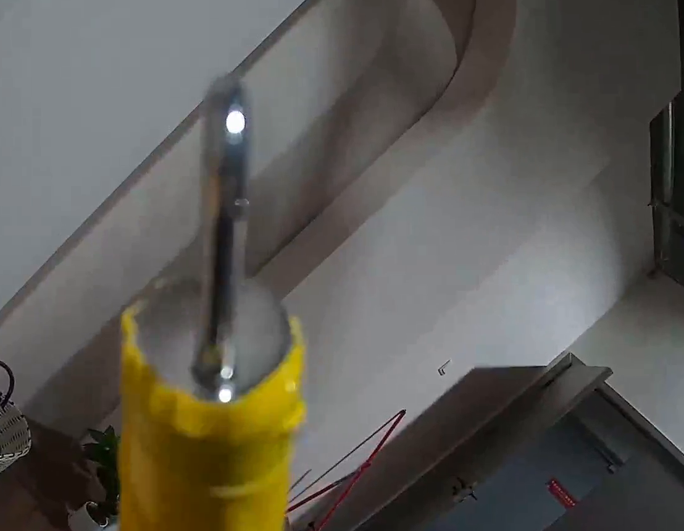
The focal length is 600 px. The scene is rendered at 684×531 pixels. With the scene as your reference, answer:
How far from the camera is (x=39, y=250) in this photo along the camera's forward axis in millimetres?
1481

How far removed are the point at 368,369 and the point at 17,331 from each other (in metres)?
1.509

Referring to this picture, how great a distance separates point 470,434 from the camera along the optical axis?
4266mm

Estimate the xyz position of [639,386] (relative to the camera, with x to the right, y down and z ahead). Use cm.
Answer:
(200.4, 77.1, 415.3)

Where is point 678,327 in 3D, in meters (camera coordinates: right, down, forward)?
(2.303, 0.384, 4.255)

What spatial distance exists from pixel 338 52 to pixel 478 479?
3.091 meters

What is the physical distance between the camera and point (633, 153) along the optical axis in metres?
3.454

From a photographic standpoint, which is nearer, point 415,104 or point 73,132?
point 73,132

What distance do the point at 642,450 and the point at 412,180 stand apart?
9.412 feet

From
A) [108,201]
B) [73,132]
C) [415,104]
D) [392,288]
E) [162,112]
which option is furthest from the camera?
[392,288]

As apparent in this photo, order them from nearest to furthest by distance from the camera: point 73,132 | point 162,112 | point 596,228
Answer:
point 73,132, point 162,112, point 596,228

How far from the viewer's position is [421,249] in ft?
8.024

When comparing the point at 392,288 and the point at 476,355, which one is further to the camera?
the point at 476,355

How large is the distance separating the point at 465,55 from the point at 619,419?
3.010 metres

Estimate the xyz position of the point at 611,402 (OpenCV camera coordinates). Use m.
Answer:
(1.857, 0.898, 4.230)

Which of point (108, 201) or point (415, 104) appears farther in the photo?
point (415, 104)

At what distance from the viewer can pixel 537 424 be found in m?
4.105

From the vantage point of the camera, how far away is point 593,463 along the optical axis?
4.472 meters

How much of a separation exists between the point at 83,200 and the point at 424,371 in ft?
7.923

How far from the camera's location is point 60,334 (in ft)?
6.141

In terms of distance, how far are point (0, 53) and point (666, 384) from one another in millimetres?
4266

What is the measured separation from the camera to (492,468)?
4.063 m

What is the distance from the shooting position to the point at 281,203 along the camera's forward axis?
215.2 cm
